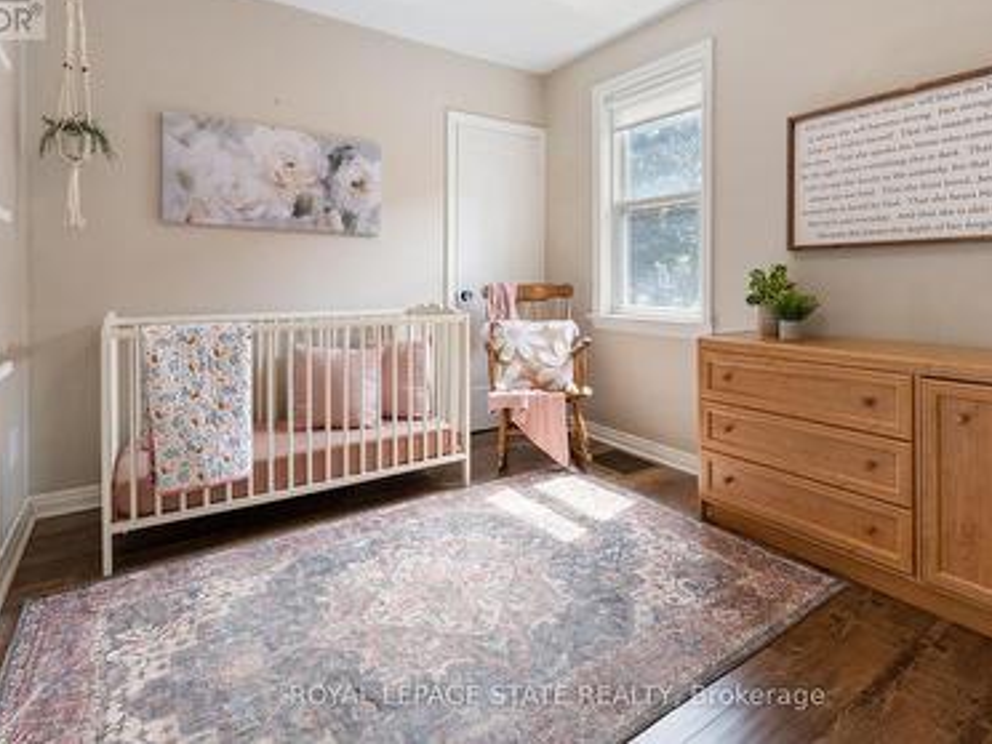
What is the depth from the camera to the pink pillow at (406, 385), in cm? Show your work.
Edges: (405, 340), (407, 420)
Actual size parallel to the image plane ~ 38.7 cm
Size in the image = sqrt((407 - 405)**2 + (420 - 340)**2) = 80 px
Focal length ~ 580 px
Depth = focal length * actual size / size in the image = 580 * 38.7 / 80 = 280.6 cm
